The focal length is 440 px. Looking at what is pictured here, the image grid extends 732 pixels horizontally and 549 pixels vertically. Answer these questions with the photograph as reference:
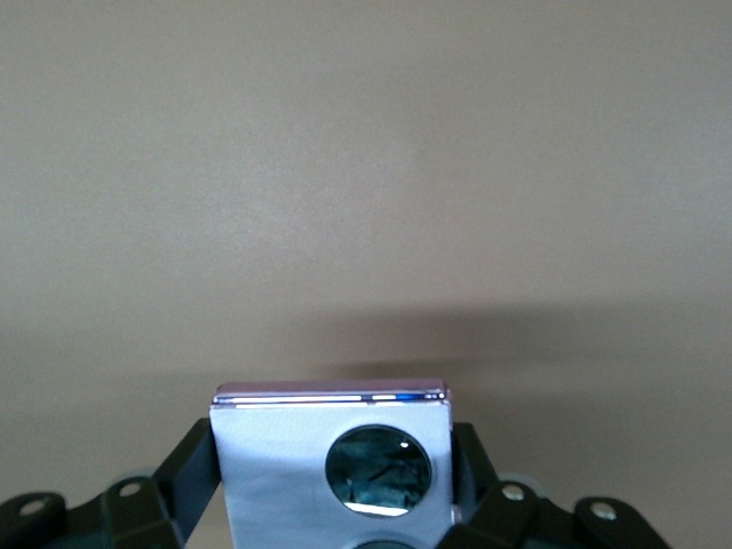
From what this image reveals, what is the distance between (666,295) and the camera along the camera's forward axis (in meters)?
0.237

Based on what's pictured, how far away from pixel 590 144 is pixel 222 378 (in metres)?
0.236

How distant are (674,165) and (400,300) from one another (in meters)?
0.163

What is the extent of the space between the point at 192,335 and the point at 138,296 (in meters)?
0.037

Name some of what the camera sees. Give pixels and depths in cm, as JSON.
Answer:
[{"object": "small squarish lavender-white phone", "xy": [333, 463], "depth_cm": 13.9}]

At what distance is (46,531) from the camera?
0.096 metres

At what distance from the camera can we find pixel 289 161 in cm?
23.8

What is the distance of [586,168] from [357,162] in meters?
0.122

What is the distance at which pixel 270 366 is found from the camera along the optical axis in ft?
0.797

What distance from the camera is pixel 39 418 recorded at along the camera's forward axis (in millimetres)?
247

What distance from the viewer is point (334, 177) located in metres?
0.237

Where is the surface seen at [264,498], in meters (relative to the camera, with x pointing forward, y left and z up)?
(0.143, 0.034, -0.072)

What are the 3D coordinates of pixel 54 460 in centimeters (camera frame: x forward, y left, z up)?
(24.8, 17.8, -10.4)

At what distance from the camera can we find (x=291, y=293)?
0.241m

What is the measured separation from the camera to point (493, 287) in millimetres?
239
